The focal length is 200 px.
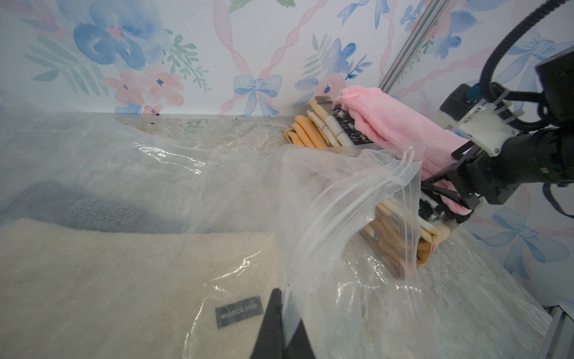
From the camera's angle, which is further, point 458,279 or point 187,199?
point 458,279

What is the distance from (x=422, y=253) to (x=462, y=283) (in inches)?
6.68

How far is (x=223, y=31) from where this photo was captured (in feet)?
1.433

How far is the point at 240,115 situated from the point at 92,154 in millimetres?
348

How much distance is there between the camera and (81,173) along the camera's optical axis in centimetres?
32.3

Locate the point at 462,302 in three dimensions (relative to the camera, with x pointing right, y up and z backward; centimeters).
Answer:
(36.2, -22.5, -40.2)

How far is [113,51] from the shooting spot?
0.381 metres

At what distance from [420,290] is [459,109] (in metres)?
0.313

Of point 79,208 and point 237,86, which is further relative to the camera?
point 237,86

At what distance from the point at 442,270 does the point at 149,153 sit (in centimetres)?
65.2

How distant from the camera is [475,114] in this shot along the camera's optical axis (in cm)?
26.4

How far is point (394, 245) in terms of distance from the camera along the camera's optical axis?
383 mm

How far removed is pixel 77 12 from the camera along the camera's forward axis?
33.2cm

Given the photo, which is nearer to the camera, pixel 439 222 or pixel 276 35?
pixel 439 222

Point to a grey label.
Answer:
(239,312)

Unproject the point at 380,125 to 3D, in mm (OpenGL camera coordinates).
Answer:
(207, 114, -426)

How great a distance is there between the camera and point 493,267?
498mm

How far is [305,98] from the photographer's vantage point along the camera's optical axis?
663 mm
